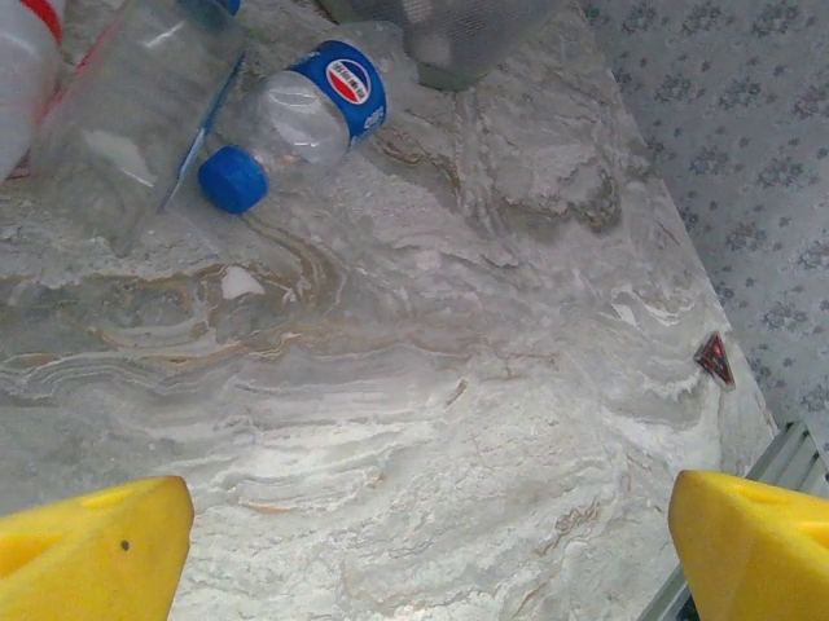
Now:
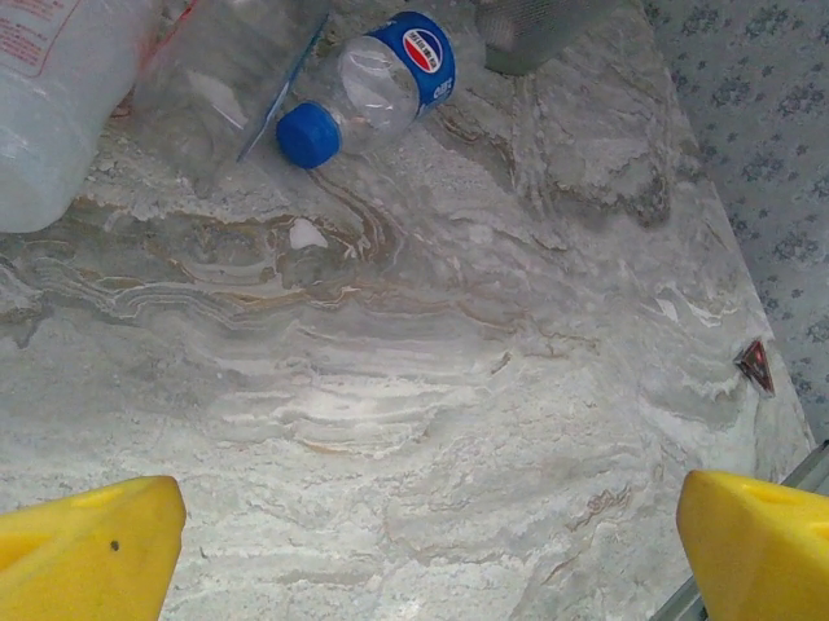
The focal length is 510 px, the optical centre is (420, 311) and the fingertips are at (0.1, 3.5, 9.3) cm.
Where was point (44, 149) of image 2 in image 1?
out of view
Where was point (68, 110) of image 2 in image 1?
out of view
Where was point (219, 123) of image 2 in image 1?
[126, 183]
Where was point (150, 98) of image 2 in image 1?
[46, 162]
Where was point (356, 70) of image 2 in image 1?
[278, 108]
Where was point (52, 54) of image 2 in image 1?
out of view
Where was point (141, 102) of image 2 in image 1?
[38, 166]
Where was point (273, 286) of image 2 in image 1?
[207, 342]
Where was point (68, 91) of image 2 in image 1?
out of view
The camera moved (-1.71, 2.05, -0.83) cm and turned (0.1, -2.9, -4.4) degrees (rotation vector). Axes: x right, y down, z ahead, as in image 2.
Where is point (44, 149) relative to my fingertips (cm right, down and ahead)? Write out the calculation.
Same point in image 1: out of view, so can't triangulate
Estimated depth ~ 16.1 cm
Right of the camera ~ -12.1 cm
Down from the camera ~ -5.2 cm
From the fingertips = (right, down, depth) - fingertips = (-12.1, -5.2, 16.1) - (0.1, 3.5, 9.3) = (-12.2, -8.7, 6.8) cm
Between the fingers? no
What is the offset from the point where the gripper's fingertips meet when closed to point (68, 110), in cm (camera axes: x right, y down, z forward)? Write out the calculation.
Same point in image 1: out of view, so can't triangulate
Estimated depth ~ 16.9 cm
Right of the camera ~ -11.9 cm
Down from the camera ~ -6.8 cm
From the fingertips = (right, down, depth) - fingertips = (-11.9, -6.8, 16.9) - (0.1, 3.5, 9.3) = (-12.0, -10.3, 7.6) cm
Between the fingers? no
